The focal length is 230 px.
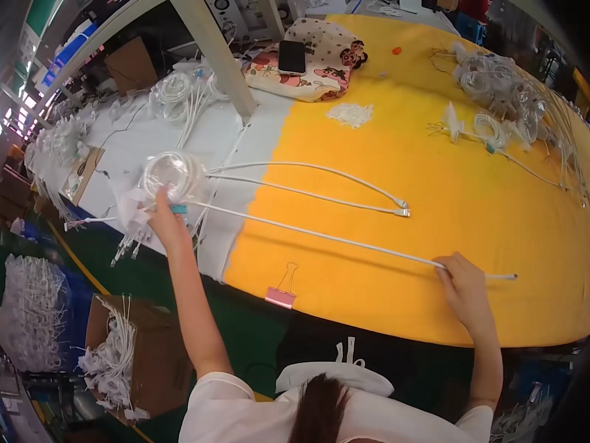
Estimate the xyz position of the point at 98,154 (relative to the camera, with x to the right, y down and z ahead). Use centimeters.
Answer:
(-85.0, -29.5, 67.3)

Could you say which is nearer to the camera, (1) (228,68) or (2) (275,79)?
(1) (228,68)

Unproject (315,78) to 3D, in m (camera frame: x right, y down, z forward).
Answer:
(0.058, -0.344, 0.469)

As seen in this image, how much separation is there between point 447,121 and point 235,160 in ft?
1.673

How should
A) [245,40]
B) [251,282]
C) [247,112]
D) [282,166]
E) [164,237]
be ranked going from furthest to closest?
[245,40] > [247,112] > [282,166] > [251,282] > [164,237]

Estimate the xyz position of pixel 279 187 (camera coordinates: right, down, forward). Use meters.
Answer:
(-0.031, -0.067, 0.447)

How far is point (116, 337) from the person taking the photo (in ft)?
2.298

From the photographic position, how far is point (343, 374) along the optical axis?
1.169 ft

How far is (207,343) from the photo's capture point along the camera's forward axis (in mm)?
309

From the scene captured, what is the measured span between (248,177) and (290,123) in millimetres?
166

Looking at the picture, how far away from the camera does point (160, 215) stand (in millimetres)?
300

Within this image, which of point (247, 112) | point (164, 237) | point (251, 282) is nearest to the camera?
point (164, 237)

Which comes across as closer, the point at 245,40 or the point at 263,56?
the point at 263,56

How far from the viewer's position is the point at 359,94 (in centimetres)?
48.7

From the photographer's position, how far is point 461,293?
0.733 ft

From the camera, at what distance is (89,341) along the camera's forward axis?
0.649 m

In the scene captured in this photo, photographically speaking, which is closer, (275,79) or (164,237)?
(164,237)

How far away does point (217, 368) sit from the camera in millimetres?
303

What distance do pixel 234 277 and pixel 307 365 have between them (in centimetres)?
23.5

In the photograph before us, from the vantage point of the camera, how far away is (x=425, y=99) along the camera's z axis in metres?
0.451

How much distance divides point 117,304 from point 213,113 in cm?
88.5

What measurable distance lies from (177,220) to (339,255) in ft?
0.864

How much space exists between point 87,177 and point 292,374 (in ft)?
3.407
